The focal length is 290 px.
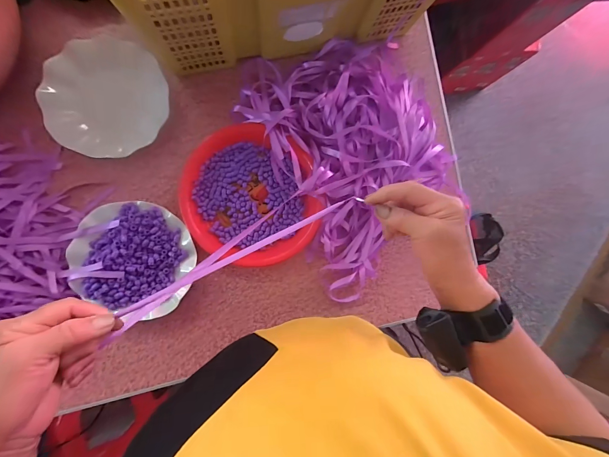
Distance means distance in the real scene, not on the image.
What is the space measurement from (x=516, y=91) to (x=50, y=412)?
193.5 cm

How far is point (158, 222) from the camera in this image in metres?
0.455

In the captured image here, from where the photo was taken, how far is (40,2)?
46.1 cm

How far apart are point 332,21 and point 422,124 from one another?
0.212 meters

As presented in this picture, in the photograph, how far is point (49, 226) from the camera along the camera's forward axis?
451 millimetres

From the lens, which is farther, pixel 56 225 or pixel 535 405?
pixel 56 225

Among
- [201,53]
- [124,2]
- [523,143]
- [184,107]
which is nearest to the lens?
[124,2]

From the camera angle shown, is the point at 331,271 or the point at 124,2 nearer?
the point at 124,2

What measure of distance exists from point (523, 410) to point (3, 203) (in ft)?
2.353

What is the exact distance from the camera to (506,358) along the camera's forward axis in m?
0.295

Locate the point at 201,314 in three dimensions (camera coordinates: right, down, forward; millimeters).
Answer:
(-172, 145, 485)

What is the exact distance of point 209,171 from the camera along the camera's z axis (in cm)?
48.3

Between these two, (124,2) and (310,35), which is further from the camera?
(310,35)

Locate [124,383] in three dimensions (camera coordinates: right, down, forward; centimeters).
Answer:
(-29.0, 25.1, 46.6)

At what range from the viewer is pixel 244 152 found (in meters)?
0.488

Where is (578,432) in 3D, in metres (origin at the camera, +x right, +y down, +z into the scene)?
(0.252, 0.187, 0.263)

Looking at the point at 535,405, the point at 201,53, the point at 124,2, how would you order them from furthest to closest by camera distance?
the point at 201,53 > the point at 124,2 > the point at 535,405

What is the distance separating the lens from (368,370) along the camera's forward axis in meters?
0.212

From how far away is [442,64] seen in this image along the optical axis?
112.1cm

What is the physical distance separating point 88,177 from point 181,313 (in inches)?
10.54

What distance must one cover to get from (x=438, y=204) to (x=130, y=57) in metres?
0.520

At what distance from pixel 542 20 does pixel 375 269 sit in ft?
3.050

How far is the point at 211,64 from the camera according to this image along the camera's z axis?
470mm
